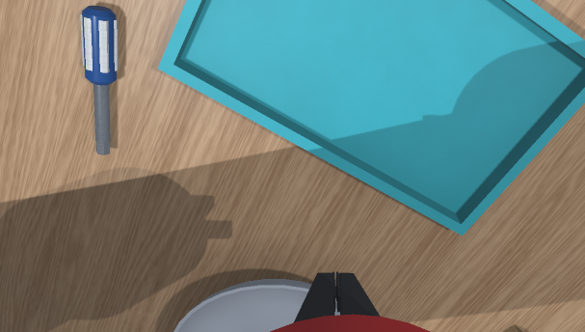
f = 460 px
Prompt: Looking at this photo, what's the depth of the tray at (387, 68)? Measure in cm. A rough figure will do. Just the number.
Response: 31

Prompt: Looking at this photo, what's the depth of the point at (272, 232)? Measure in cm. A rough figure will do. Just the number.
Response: 38

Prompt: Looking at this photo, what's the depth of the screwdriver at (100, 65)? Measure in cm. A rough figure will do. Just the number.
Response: 30

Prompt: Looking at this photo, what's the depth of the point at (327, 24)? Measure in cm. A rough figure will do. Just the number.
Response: 30

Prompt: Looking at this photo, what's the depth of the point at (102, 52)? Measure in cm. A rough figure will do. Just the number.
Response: 30

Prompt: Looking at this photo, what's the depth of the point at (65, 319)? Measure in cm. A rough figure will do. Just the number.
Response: 44

